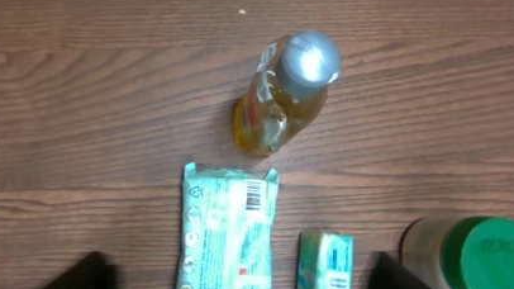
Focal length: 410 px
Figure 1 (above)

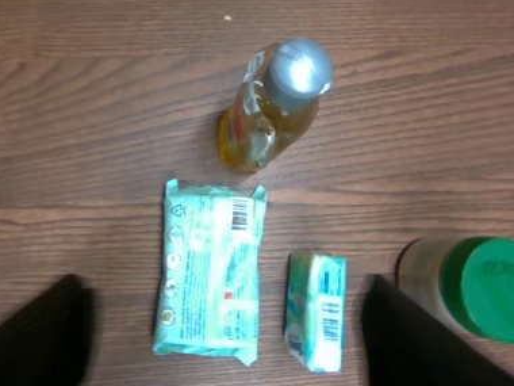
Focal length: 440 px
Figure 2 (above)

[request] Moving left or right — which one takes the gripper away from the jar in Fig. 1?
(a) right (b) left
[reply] b
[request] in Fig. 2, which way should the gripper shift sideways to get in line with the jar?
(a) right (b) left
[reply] a
